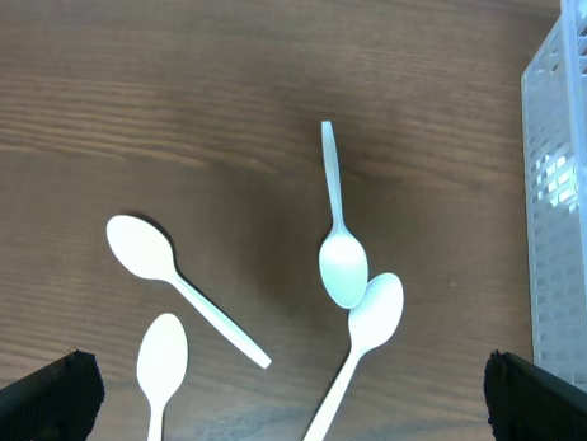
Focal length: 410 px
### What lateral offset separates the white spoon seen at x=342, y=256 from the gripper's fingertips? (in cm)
The lateral move that lines the hand up with the white spoon seen at x=342, y=256 is 4.2 centimetres right.

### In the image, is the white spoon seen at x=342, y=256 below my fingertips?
No.

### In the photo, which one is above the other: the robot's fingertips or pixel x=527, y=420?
In the photo, the robot's fingertips are above pixel x=527, y=420.

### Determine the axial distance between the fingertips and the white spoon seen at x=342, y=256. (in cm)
The forward offset of the white spoon seen at x=342, y=256 from the gripper's fingertips along the tool axis is 20.9 centimetres.

